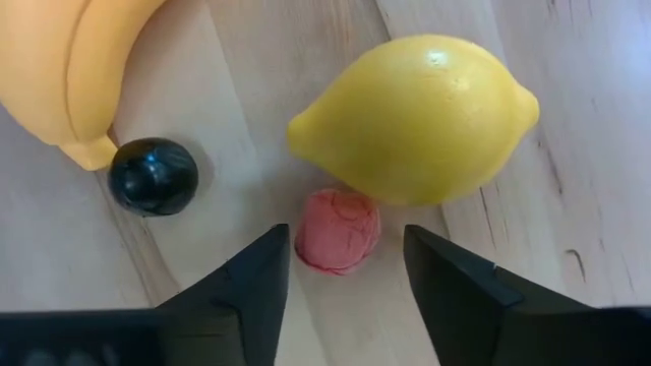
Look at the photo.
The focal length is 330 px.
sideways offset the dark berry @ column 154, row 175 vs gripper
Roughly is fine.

Left 0.06 metres.

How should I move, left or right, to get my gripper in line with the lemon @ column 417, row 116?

Right.

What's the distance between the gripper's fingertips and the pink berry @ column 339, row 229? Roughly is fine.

Approximately 0.02 metres.

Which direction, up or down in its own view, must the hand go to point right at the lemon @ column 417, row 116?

Up.

